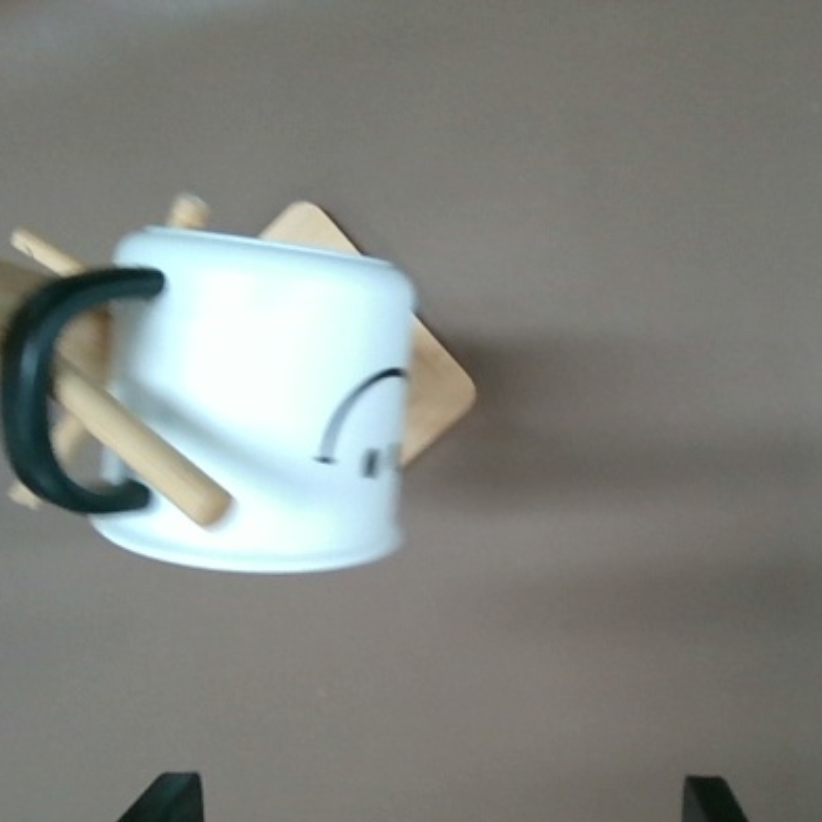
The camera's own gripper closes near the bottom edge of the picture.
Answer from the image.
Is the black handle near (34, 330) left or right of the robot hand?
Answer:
left
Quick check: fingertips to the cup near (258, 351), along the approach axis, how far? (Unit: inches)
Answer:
2.5
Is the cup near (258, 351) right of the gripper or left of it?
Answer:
left
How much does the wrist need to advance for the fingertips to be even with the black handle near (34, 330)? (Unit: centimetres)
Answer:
3.9
